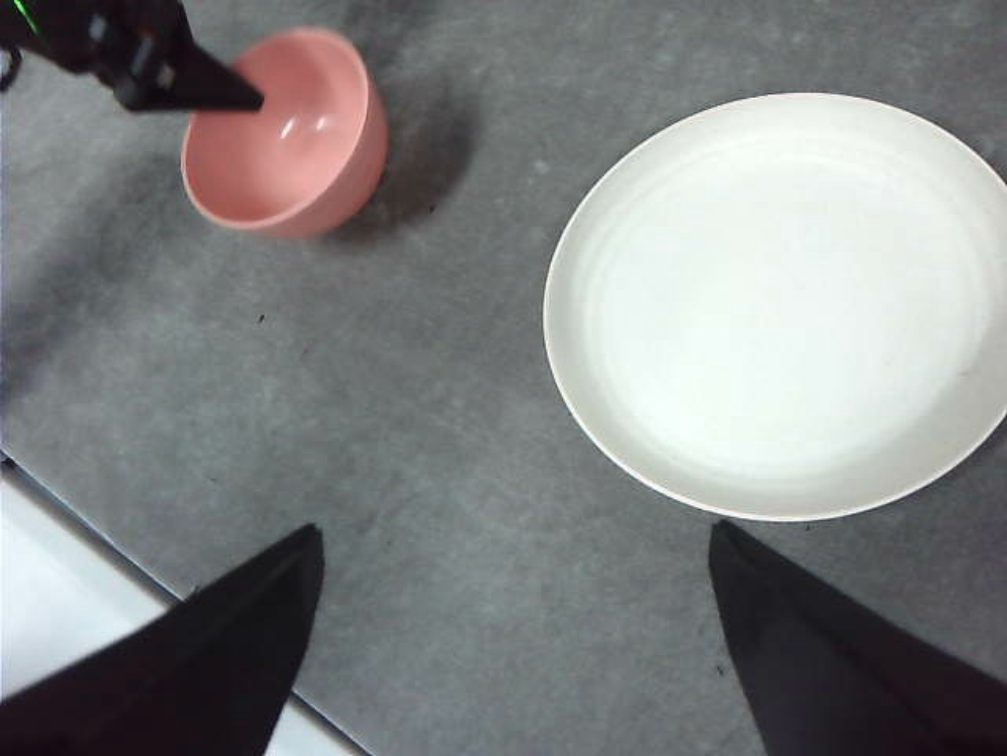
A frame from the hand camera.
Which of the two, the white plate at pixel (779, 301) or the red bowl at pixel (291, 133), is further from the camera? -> The red bowl, it's more distant.
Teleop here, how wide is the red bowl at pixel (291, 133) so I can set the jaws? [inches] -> 4.6 in wide.
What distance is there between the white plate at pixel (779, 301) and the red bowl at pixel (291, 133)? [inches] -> About 12.1 in apart.
